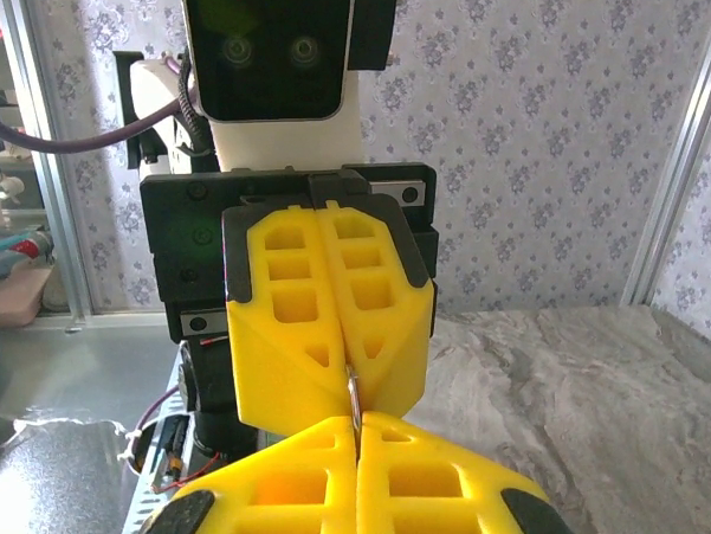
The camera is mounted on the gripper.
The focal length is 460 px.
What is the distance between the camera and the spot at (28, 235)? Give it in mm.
about 922 millimeters
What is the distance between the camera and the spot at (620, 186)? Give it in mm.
about 826 millimeters
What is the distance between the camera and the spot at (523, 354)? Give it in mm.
about 707 millimeters
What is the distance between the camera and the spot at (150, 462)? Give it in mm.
about 494 millimeters
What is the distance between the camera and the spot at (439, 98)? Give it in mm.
about 710 millimeters
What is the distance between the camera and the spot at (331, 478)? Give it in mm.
about 68 millimeters
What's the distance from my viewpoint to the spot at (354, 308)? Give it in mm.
about 108 millimeters
